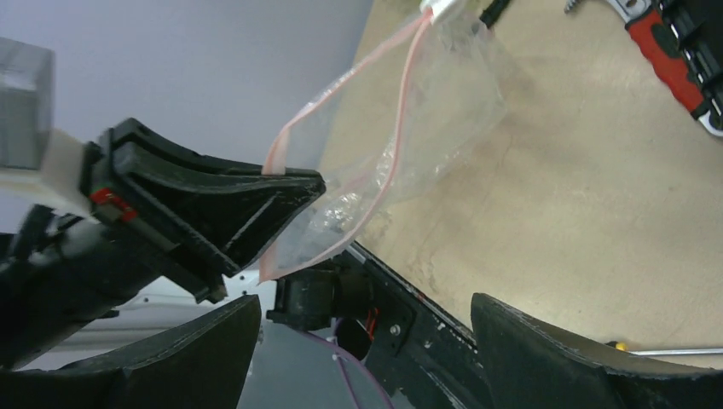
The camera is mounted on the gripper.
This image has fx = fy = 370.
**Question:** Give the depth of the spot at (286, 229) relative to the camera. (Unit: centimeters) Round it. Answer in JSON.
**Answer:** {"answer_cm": 27}

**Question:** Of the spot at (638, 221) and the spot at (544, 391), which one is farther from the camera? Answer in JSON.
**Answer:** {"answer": "spot at (638, 221)"}

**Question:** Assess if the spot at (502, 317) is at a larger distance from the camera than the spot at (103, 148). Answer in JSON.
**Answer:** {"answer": false}

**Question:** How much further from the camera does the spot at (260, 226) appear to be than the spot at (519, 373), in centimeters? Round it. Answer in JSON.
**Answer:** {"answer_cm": 15}

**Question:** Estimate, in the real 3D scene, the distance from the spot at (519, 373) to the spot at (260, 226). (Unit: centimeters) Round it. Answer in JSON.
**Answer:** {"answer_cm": 19}

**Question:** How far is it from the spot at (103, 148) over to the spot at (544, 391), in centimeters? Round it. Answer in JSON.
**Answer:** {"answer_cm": 22}

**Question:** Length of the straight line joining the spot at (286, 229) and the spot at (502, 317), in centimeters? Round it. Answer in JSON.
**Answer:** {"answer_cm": 19}

